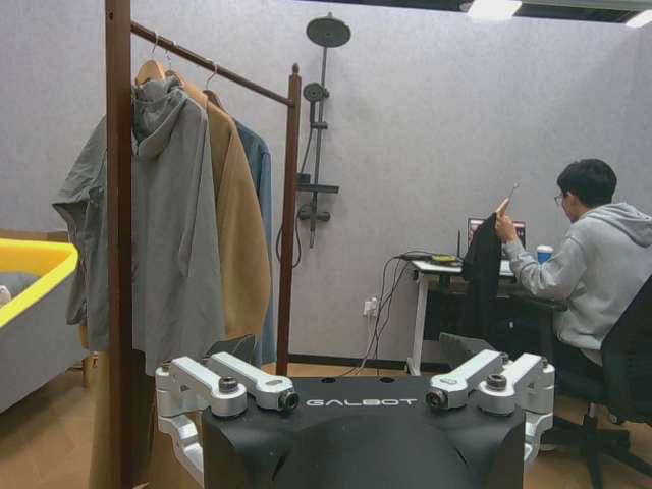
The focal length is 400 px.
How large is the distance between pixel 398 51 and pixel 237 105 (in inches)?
39.94

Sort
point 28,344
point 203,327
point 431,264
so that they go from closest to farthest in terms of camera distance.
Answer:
point 203,327 < point 28,344 < point 431,264

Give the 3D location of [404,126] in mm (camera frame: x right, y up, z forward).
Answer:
(462, 748, 2425)

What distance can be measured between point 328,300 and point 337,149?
0.94m

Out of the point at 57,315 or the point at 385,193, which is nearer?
the point at 57,315

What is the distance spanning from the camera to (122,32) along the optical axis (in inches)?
33.87

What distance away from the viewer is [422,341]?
2338 millimetres

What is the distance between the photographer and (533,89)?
239.3cm

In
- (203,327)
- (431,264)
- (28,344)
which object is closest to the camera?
(203,327)

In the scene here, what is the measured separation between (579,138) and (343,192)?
57.82 inches

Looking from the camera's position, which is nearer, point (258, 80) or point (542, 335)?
point (542, 335)

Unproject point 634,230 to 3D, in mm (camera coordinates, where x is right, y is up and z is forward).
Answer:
(1121, 72, 1460)

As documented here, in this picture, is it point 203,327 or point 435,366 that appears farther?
point 435,366

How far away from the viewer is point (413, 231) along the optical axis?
2500 mm

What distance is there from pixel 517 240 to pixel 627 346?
1.784 ft

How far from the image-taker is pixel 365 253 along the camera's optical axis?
8.261 feet

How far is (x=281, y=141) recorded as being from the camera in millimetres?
2438

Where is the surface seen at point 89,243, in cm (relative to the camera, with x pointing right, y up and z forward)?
(-64.1, 1.7, 106.6)

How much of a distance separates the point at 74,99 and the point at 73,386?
170.9 centimetres

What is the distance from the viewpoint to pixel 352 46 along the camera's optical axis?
2372 millimetres

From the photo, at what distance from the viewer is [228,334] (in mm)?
896

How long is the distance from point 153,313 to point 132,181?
31.5cm

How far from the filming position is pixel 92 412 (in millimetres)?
1847
